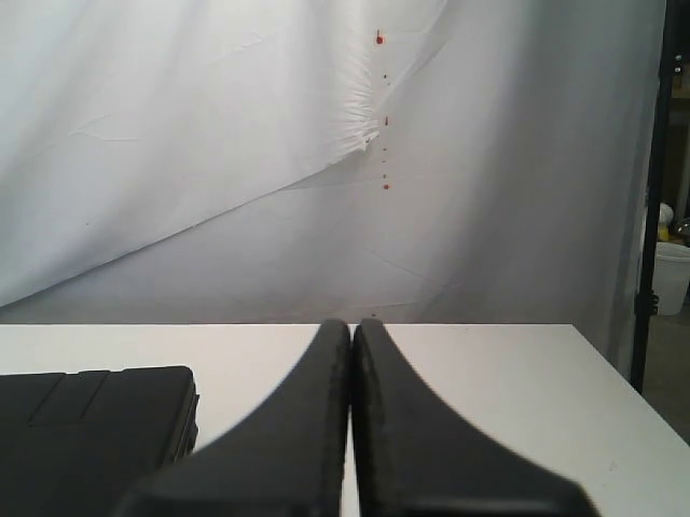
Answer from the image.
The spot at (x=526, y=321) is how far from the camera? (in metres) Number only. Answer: 1.012
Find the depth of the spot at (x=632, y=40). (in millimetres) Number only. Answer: 878
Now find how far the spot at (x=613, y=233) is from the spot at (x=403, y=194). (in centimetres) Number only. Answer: 38.9
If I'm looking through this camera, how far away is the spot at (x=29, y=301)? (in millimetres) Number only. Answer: 975
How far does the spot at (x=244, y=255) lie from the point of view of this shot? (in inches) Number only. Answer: 37.8
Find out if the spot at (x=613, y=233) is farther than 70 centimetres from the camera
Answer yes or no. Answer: Yes
